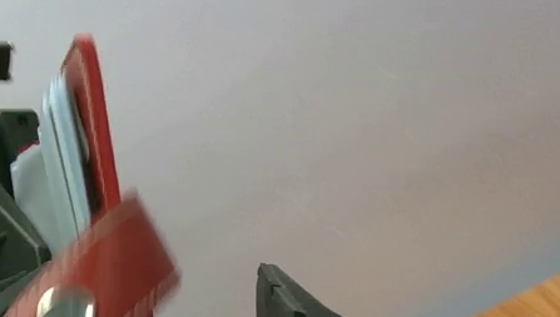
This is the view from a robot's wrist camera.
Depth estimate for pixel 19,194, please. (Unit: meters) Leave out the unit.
0.240
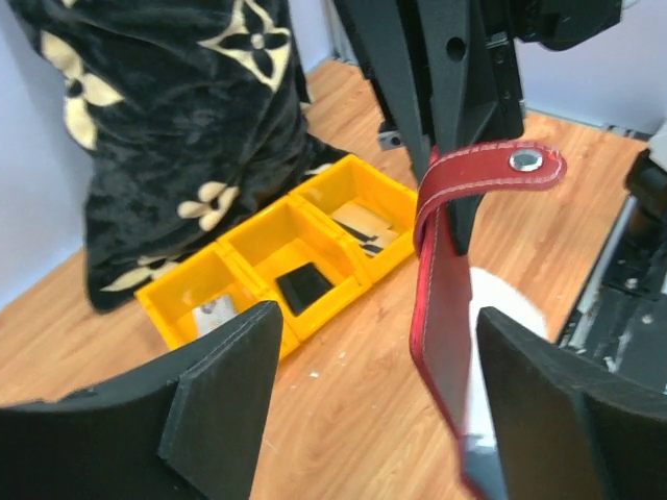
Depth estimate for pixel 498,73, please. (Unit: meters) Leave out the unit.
0.201
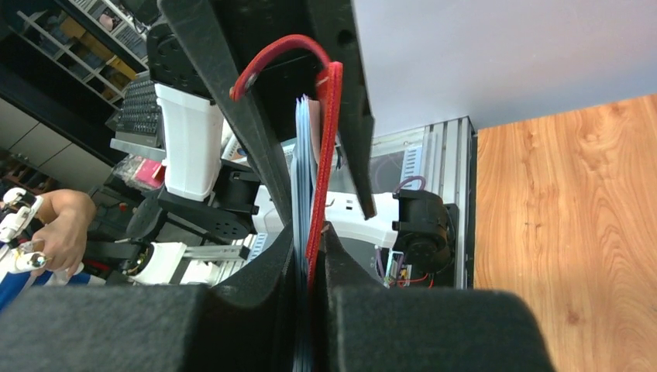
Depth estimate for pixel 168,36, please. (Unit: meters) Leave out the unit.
0.244
